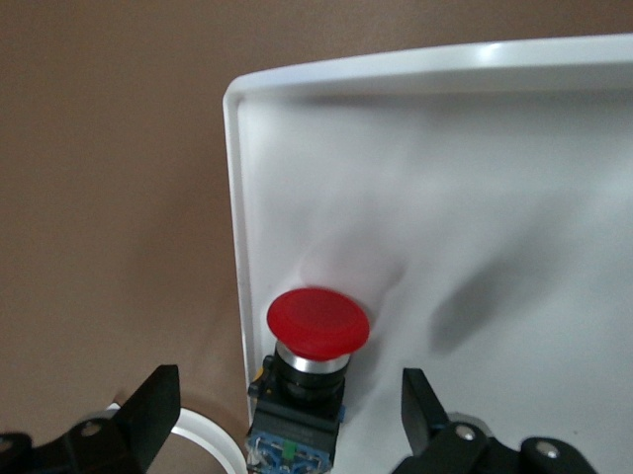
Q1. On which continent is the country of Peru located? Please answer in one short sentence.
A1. Peru is located in South America.

Q2. Give me the range from the camera to the point at (300, 178). Roughly is fine. Spell it out.
A2. Sixteen centimetres.

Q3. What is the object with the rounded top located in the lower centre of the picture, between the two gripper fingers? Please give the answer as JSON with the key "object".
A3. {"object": "push button"}

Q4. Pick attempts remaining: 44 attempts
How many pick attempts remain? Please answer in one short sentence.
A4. There are 44 pick attempts remaining.

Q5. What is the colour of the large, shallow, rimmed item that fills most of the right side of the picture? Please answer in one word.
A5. White

Q6. Which of the two, the point at (595, 289) or the point at (126, 452), is further from the camera?
A6. The point at (595, 289).

Q7. Who's farther from the camera here, the spot seen at (240, 247) or the point at (593, 14)?
A7. The point at (593, 14).

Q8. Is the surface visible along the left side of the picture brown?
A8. Yes, the surface along the left side is brown.

